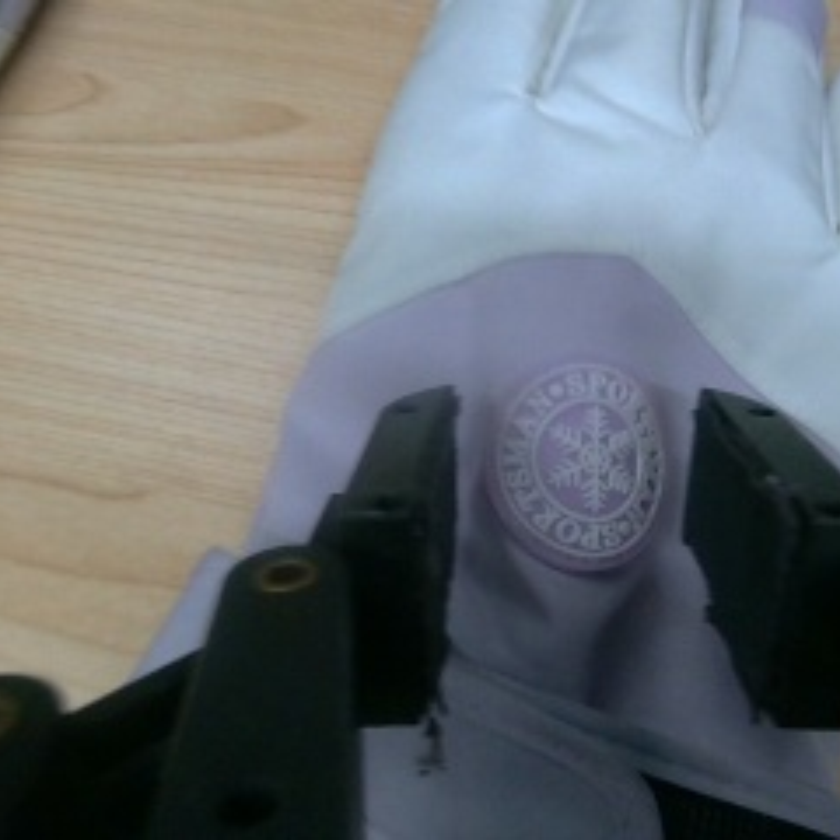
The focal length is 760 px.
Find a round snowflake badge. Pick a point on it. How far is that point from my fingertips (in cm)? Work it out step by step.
Where the fingertips would meet: at (559, 463), depth ≈ 11.2 cm
Round snowflake badge: at (575, 467), depth ≈ 9.8 cm
Ahead = object depth - fingertip depth = 9.8 - 11.2 = -1.4 cm
Right of the fingertips ≈ 0.1 cm
Down from the fingertips ≈ 0.0 cm
Total distance = √(ahead² + right² + down²) = √((-1.4)² + 0.1² + 0.0²) = 1.4 cm
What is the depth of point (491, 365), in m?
0.10
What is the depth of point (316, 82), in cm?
18.6
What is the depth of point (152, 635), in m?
0.14
